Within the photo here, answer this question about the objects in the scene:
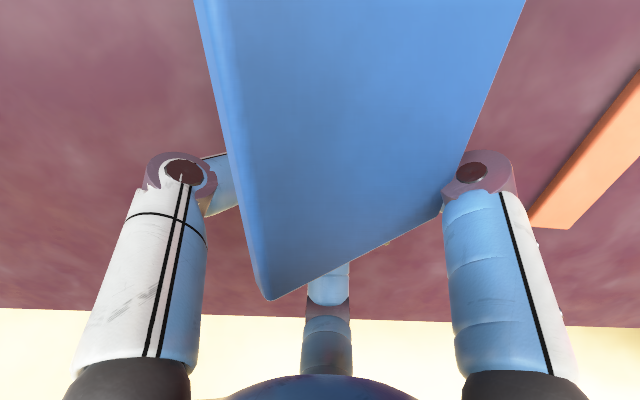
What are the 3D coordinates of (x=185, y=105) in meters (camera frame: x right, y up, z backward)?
(-0.073, 0.051, -0.161)

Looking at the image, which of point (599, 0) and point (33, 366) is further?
point (33, 366)

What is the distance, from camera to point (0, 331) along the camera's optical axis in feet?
1.71

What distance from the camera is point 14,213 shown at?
0.22 metres

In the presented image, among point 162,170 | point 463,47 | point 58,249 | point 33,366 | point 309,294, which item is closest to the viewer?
point 463,47

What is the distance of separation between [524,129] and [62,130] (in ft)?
0.87

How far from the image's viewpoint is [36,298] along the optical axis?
1.004 feet

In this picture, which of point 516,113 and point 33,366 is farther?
point 33,366

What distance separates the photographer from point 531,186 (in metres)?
0.19

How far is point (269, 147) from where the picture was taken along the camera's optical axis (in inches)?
1.60

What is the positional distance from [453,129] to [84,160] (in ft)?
0.71

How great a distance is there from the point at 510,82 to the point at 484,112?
0.02 metres

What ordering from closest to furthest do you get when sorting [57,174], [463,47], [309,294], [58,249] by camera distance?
[463,47]
[309,294]
[57,174]
[58,249]

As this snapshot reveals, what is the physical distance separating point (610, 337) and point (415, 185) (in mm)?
731

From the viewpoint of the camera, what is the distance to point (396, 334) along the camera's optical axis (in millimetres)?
531

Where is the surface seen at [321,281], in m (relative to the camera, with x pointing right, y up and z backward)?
(0.001, -0.033, -0.121)

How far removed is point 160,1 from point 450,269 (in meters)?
0.15

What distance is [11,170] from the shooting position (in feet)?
0.64

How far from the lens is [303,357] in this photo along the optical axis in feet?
0.35

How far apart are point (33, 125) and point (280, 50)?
21.4cm

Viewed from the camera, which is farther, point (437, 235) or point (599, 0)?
point (437, 235)

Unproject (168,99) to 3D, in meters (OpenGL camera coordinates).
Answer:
(-0.081, 0.054, -0.159)

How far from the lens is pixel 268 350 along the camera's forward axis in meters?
0.51
